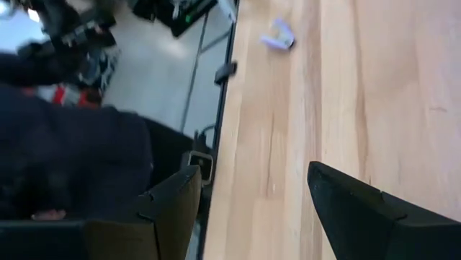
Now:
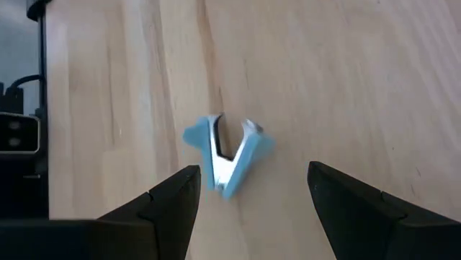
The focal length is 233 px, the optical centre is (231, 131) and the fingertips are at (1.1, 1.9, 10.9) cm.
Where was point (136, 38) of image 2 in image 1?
[298, 117]
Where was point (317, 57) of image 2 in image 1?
out of view
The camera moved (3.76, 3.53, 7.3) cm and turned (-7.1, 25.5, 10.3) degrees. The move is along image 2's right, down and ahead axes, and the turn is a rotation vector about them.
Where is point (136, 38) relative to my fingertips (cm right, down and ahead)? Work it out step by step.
In image 1: (298, 117)
Lens distortion: small
Corrected for the turn = (298, 117) rotated by (7.1, -25.5, -10.3) degrees = (187, 86)
Disparity in x = 187 − 136 = 51 px
Pixels from centre = 187 − 231 = -44 px
Depth = (focal length × move right − pixels from centre × move ahead) ÷ disparity = (233 × 3.76 − (-44) × 7.3) ÷ 51 = (876.08 − (-321.2)) ÷ 51 = 1197.28 ÷ 51 = 23.5 cm
Right of the camera = (x − centre x) × depth ÷ focal length = (136 − 231) × 23.5 ÷ 233 = -9.6 cm
Down from the camera = (y − centre y) × depth ÷ focal length = (38 − 131) × 23.5 ÷ 233 = -9.4 cm
Offset = (right, down, depth) − fingertips = (-9.6, -9.4, 23.5) − (1.1, 1.9, 10.9) = (-10.7, -11.3, 12.6) cm
If I closed now, would that point be between the fingertips? no
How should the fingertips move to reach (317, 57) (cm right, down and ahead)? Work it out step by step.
In image 1: out of view, so can't triangulate
Estimated depth ≈ 15.3 cm
Right of the camera = (x − centre x) × depth ÷ focal length = (317 − 231) × 15.3 ÷ 233 = 5.6 cm
Down from the camera = (y − centre y) × depth ÷ focal length = (57 − 131) × 15.3 ÷ 233 = -4.9 cm
Offset = (right, down, depth) − fingertips = (5.6, -4.9, 15.3) − (1.1, 1.9, 10.9) = (4.5, -6.8, 4.4) cm
If I closed now, would that point be between the fingertips? no
